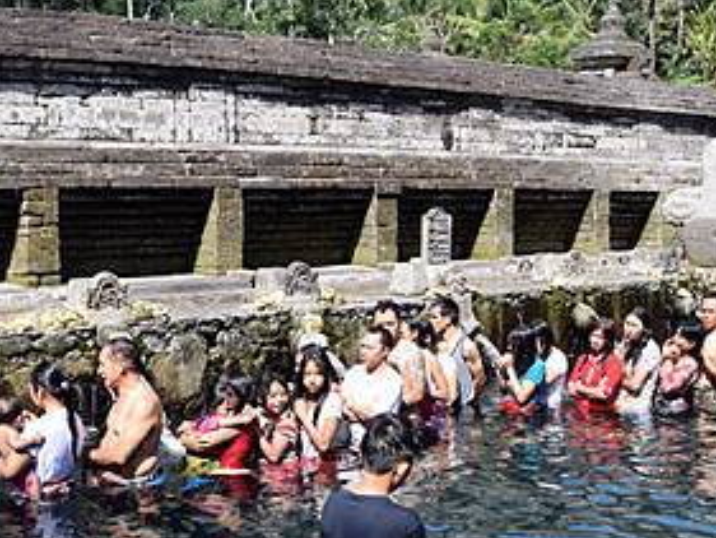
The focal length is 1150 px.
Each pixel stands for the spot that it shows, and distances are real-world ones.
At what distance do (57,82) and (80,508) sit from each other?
22.2ft

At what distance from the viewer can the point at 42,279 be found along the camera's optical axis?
12741 mm

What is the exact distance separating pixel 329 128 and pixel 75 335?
6.62 metres

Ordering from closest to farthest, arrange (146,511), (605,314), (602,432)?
1. (146,511)
2. (602,432)
3. (605,314)

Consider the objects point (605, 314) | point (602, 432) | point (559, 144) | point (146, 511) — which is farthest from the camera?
point (559, 144)

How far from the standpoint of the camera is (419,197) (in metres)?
16.9

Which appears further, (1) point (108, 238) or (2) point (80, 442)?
(1) point (108, 238)

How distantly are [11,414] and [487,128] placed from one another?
11.5 meters

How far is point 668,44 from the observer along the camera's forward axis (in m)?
39.8

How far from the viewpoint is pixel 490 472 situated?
30.0ft

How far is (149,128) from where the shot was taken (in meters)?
14.2

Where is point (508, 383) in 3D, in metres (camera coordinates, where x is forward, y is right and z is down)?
(11.53, 1.52, 1.16)

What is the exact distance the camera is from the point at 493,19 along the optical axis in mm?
46716

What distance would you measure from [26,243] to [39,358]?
2707 millimetres

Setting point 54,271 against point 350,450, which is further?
point 54,271

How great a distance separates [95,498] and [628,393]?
5465 mm

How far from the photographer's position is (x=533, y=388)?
441 inches

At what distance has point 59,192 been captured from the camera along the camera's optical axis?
12.9 metres

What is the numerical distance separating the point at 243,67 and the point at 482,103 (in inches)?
190

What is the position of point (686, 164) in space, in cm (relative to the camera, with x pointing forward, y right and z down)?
(2152, 611, -193)

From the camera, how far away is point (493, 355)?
1206 cm

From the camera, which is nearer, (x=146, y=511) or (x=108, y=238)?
(x=146, y=511)

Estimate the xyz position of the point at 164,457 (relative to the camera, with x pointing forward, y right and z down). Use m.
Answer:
(8.65, -1.47, 1.44)
